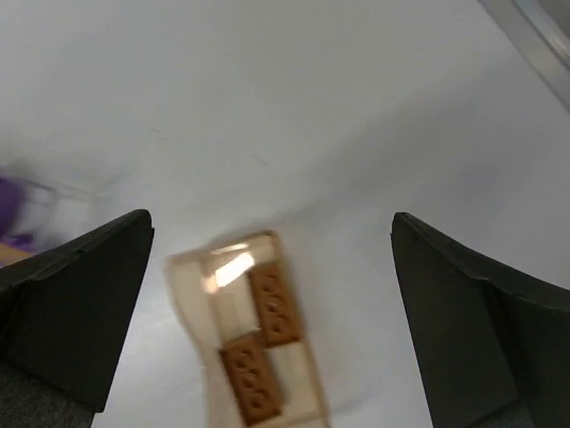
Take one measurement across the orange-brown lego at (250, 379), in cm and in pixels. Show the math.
Actual size ≈ 3.4 cm
Endpoints: (232, 386), (272, 371)
Size in pixels = √((272 - 232)² + (386 - 371)²) = 43 px
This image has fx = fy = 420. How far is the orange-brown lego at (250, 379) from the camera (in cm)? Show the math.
Distance = focal length × actual size / size in pixels = 420 × 3.4 / 43 = 33.2 cm
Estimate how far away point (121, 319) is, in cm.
12.6
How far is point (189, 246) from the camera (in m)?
0.356
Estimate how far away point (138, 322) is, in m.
0.352
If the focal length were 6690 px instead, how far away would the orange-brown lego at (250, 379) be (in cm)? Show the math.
Distance = focal length × actual size / size in pixels = 6690 × 3.4 / 43 = 529.0 cm
